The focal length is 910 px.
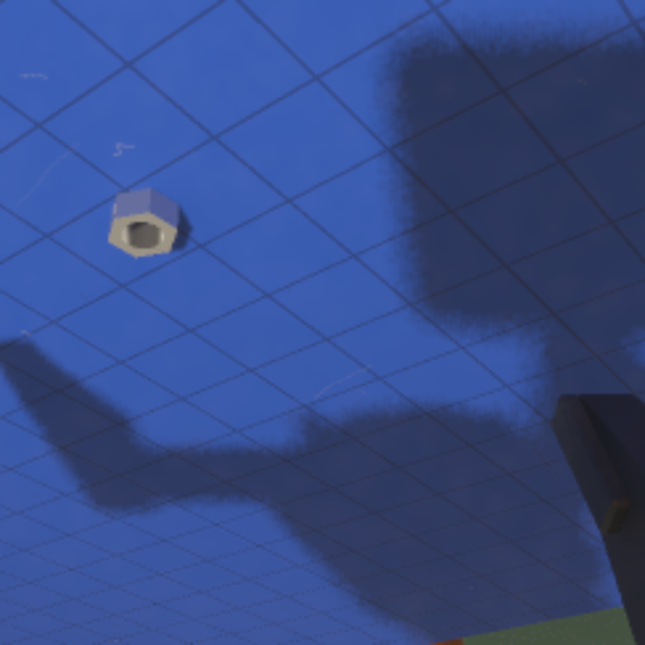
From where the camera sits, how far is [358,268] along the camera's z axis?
15.3cm

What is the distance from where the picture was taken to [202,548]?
252mm

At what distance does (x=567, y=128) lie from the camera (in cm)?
12.9

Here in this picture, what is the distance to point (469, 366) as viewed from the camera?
0.181 m

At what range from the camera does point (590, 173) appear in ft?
0.450

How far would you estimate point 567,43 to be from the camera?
0.116 metres

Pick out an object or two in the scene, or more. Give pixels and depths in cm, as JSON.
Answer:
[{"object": "nut", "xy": [144, 233], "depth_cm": 13.9}]
